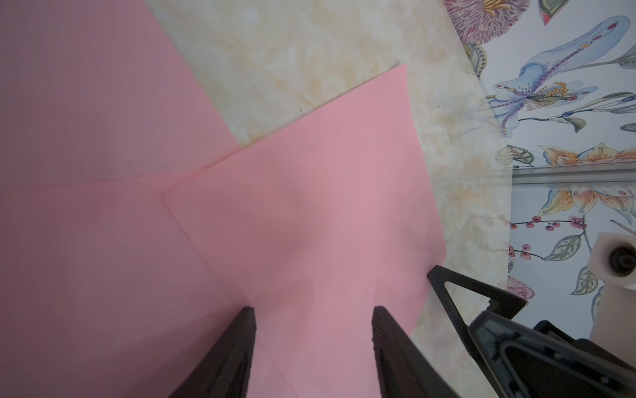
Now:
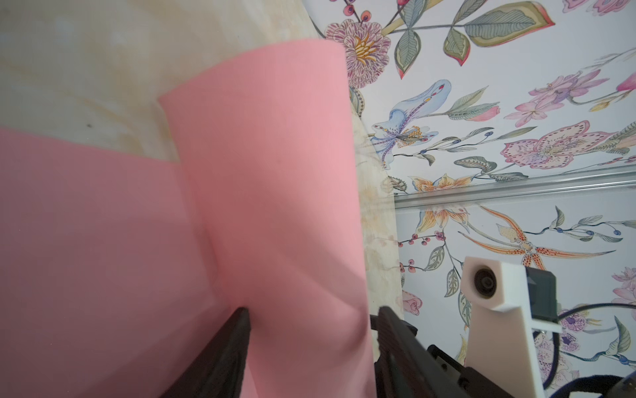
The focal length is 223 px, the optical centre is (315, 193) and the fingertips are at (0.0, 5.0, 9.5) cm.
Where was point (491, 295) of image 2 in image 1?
[628, 273]
